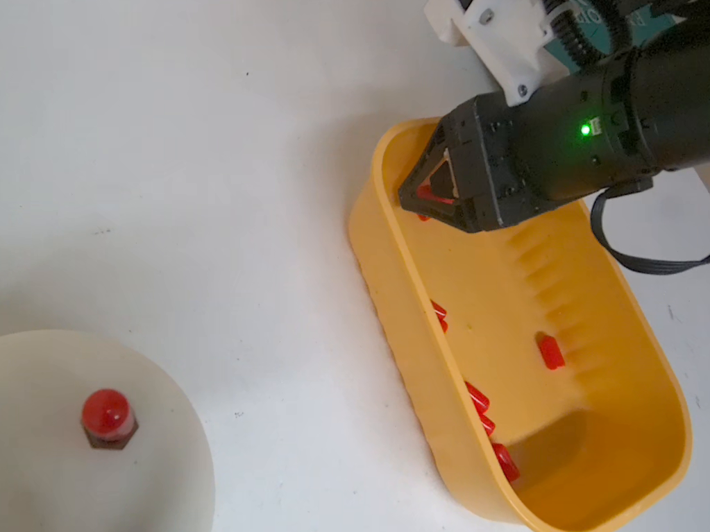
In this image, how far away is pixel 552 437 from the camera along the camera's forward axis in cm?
33.8

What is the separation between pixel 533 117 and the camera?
277mm

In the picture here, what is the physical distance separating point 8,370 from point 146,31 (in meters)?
0.29

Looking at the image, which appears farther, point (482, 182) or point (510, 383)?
point (510, 383)

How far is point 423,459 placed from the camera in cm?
28.9

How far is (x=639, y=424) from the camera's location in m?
0.32

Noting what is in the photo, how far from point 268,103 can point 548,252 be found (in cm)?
23.5

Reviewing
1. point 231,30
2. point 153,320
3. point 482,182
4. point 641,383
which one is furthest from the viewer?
point 231,30

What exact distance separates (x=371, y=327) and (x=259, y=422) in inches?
3.88

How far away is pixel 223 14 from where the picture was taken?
0.38 meters

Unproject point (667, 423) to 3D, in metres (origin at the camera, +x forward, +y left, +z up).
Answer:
(0.312, -0.192, -0.094)

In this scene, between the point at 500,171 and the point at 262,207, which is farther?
the point at 262,207

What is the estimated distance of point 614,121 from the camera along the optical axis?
0.25 metres

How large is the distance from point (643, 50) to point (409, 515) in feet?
0.82

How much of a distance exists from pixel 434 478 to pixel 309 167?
0.22 m

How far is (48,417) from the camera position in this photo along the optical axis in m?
0.12

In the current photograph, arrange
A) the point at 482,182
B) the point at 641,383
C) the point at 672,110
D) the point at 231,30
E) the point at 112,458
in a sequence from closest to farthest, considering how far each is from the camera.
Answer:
1. the point at 112,458
2. the point at 672,110
3. the point at 482,182
4. the point at 641,383
5. the point at 231,30

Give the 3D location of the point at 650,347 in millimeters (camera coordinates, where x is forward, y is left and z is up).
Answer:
(323, -187, -51)

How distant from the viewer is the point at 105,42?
315 millimetres

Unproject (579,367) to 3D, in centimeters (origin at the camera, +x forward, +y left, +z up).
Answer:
(35.9, -16.1, -7.1)

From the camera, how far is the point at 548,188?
0.28 metres

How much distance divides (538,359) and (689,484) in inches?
6.01

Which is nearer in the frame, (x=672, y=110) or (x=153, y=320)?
(x=672, y=110)
